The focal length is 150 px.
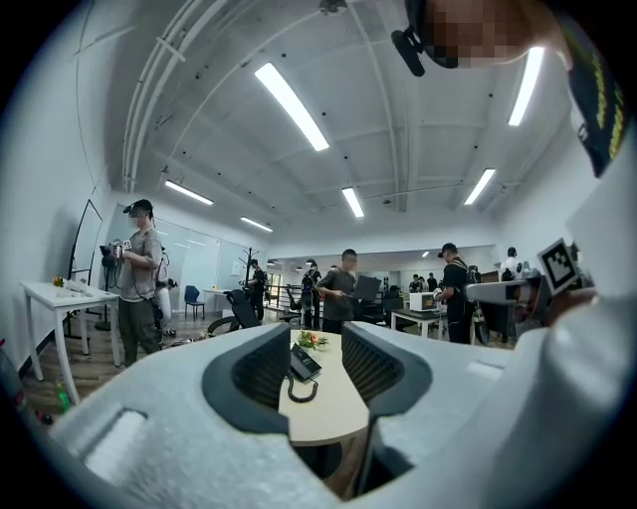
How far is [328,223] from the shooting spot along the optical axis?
5.202 meters

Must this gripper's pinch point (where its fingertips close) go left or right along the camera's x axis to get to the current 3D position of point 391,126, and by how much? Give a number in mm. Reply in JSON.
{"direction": "right", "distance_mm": 1098}

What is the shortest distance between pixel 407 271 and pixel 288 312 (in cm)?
430.3

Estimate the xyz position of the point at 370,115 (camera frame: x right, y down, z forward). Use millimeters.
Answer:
(825, -2132, 1798)

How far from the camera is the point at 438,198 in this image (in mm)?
3424

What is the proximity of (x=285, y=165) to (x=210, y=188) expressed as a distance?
2.284 meters

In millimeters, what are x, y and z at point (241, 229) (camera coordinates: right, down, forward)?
(-2785, -822, 5091)

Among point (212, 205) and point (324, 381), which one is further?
point (212, 205)

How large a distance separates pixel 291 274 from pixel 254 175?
4001 mm

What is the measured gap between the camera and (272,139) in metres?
2.426

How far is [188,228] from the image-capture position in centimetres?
344.6

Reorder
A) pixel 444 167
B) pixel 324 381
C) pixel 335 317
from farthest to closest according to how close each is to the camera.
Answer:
pixel 444 167, pixel 335 317, pixel 324 381

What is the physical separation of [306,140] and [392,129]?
154.0 centimetres

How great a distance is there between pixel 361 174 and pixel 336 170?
1.936 ft

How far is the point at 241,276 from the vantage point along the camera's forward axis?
496.0cm

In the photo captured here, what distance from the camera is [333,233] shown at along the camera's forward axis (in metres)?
5.050

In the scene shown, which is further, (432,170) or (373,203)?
(373,203)

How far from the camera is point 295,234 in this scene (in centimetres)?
576.0

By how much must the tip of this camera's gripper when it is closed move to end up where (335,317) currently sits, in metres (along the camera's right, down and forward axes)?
(0.190, 0.678, 1.464)

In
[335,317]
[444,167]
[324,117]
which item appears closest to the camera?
[335,317]

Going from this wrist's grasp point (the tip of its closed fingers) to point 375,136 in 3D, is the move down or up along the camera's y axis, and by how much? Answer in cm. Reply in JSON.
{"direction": "up", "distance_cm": 210.0}

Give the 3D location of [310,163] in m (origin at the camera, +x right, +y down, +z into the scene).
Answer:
(-0.175, -1.960, 3.048)

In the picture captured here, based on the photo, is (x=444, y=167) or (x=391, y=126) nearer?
(x=391, y=126)

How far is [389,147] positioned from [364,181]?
1116 mm

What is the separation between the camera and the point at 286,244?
586.2 centimetres

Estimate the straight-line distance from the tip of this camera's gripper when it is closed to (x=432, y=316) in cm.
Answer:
216.0

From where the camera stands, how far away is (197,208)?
3.663 m
